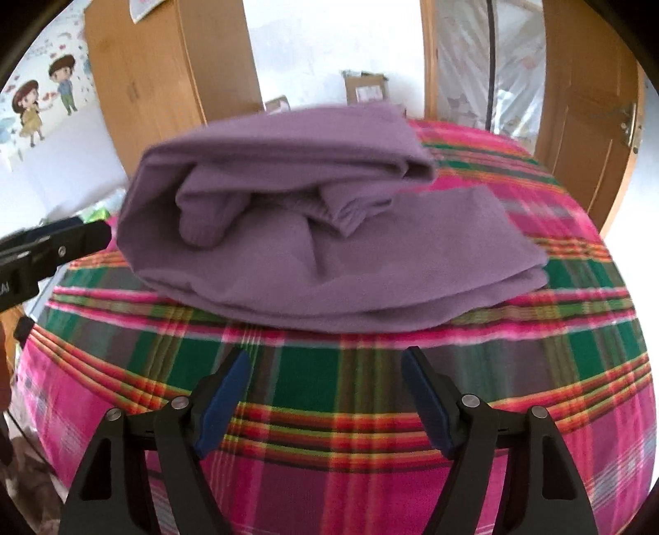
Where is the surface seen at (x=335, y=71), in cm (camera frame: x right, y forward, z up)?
(4.0, 104.5, 117.4)

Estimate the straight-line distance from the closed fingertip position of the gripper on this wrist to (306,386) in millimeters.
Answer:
23

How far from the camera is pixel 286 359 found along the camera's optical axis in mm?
141

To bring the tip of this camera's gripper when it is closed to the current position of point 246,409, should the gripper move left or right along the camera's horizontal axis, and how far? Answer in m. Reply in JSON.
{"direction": "left", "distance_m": 0.046}

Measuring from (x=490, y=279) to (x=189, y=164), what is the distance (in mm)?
221

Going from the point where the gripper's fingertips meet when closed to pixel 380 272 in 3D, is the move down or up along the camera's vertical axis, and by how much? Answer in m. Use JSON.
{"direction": "up", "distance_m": 0.043}

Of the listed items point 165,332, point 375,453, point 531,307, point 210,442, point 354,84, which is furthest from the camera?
point 354,84

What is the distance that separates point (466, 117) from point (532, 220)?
1639 millimetres

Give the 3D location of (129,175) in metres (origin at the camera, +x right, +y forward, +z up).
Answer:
(-1.339, 1.198, 0.726)

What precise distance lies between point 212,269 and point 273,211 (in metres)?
0.07

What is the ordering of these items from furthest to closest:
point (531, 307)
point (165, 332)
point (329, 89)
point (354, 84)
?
point (329, 89) → point (354, 84) → point (165, 332) → point (531, 307)

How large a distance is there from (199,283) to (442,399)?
157 millimetres

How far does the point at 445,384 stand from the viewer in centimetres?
8.2

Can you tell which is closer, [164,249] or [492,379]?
[492,379]

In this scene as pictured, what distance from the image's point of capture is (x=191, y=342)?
0.508 feet

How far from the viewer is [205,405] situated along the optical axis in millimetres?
71

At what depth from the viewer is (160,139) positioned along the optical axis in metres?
0.96

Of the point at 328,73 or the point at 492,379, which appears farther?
the point at 328,73

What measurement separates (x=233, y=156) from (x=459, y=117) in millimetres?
1784

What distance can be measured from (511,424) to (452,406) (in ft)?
0.08

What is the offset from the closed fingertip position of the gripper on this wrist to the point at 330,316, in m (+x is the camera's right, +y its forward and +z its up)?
(0.000, 0.017, 0.017)

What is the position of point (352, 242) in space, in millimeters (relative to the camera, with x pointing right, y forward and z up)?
(18, 184, 30)

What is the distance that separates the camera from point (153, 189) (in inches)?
5.83

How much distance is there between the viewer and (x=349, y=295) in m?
0.14

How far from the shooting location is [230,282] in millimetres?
158

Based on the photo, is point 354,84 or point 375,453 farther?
point 354,84

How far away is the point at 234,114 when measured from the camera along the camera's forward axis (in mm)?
1067
